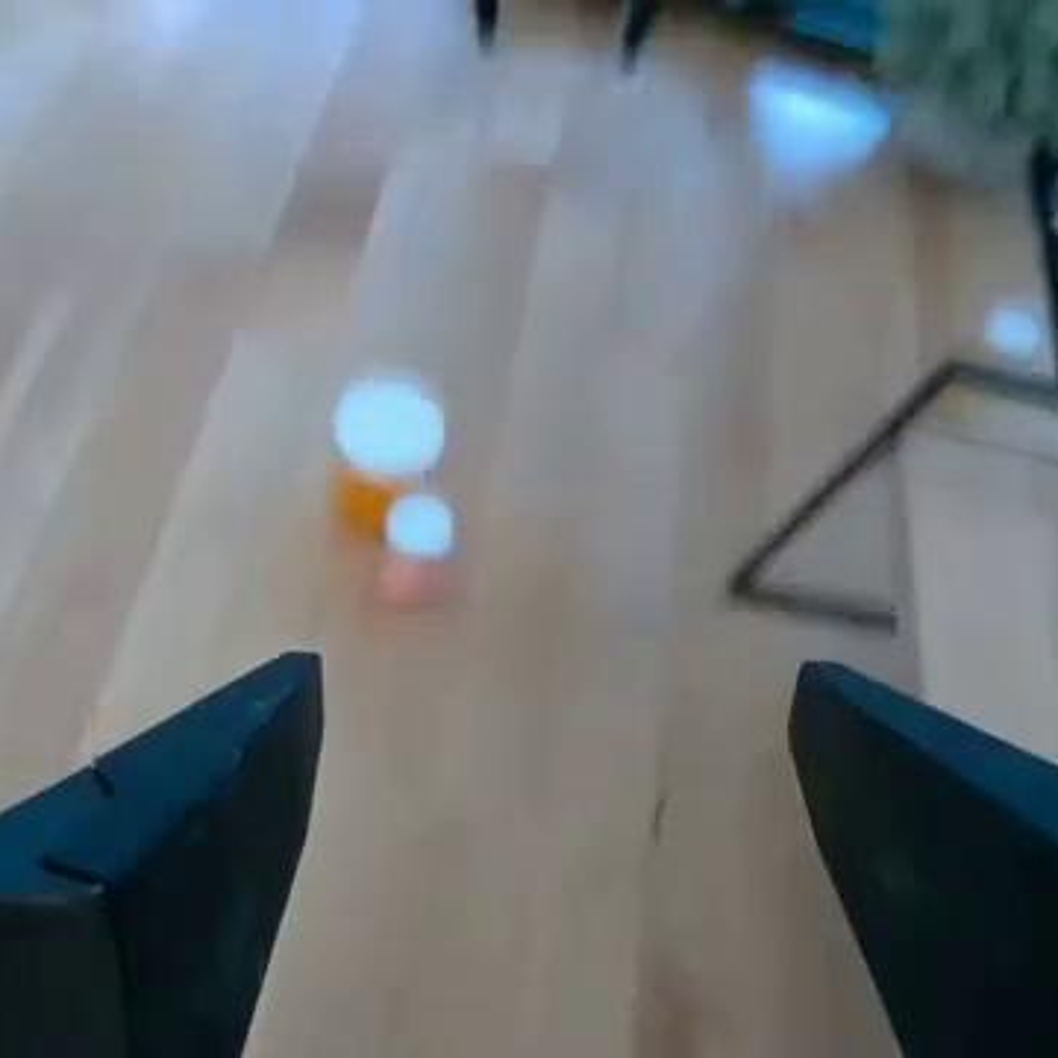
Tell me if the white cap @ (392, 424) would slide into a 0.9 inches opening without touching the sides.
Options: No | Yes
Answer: No
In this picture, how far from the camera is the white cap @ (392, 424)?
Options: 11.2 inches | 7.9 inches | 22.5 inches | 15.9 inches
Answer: 15.9 inches
